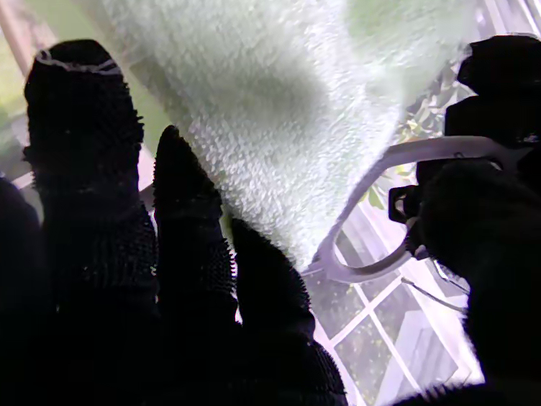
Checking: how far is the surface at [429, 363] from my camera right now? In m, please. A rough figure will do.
approx. 0.68 meters
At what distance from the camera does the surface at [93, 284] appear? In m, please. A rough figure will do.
approx. 0.07 meters
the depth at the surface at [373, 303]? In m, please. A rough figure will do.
approx. 0.64 meters
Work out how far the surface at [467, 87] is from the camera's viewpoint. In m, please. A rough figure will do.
approx. 0.18 meters
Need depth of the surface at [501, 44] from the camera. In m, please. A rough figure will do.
approx. 0.17 meters
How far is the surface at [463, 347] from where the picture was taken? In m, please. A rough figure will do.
approx. 0.72 meters
